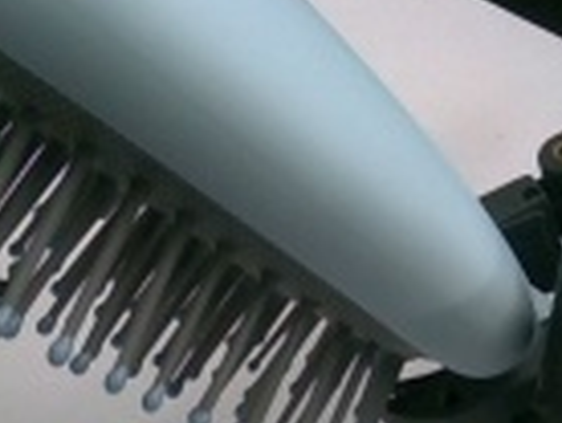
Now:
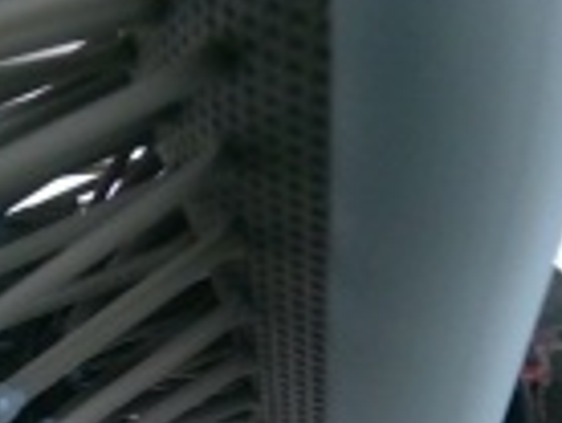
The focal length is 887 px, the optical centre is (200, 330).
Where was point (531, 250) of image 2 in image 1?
moved
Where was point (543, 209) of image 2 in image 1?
moved
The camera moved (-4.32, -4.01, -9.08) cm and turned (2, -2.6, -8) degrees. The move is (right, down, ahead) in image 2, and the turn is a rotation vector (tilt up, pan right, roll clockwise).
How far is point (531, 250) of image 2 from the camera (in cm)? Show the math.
In image 1: it moved, so can't triangulate
Depth ≈ 6.1 cm
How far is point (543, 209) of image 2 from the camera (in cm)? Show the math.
In image 1: it moved, so can't triangulate
Depth ≈ 5.8 cm
